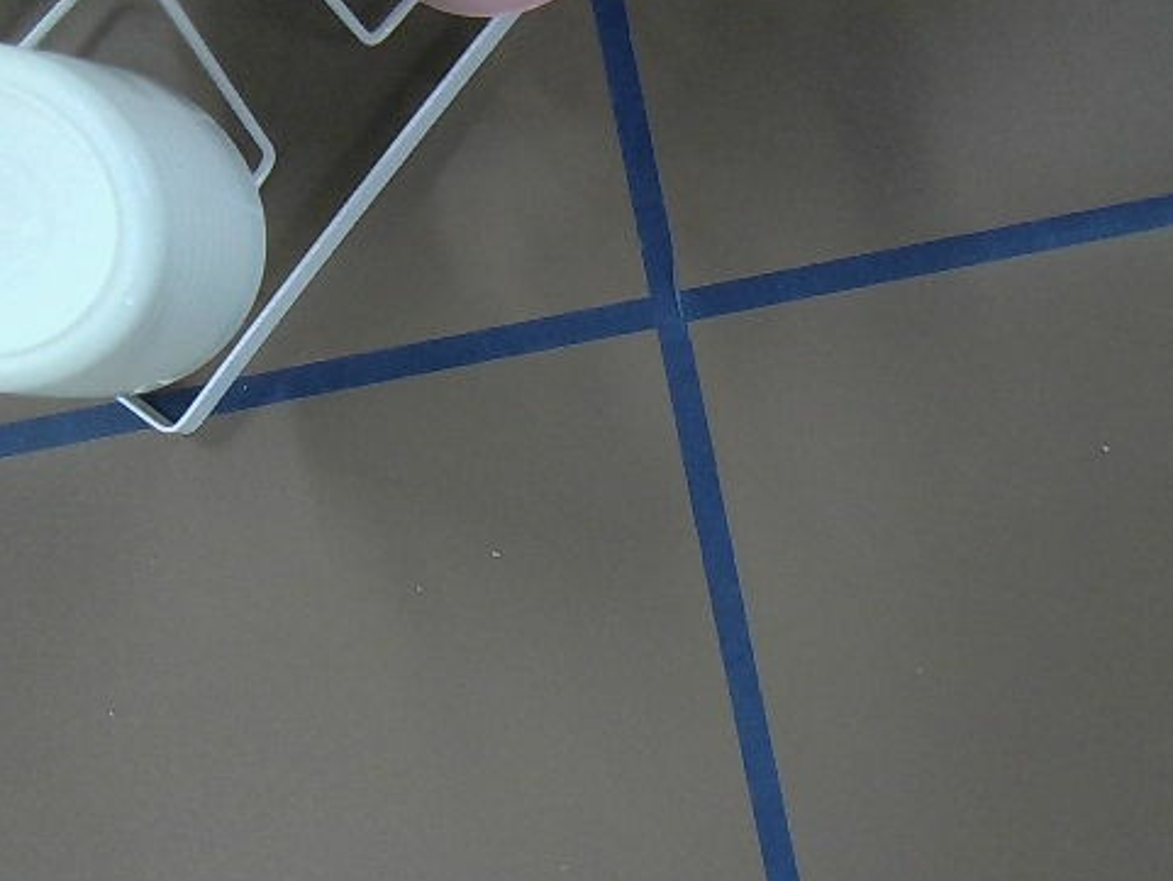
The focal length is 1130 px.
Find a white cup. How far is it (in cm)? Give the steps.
Location: (54, 223)
Edges: (53, 54), (53, 394)
Size in the image = 394 − 54 = 340 px
Actual size ≈ 5.6 cm
Depth = focal length × actual size ÷ size in the image = 1130 × 5.6 ÷ 340 = 18.6 cm
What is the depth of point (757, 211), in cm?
34.8
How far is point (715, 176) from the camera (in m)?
0.348
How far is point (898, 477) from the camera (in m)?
0.351
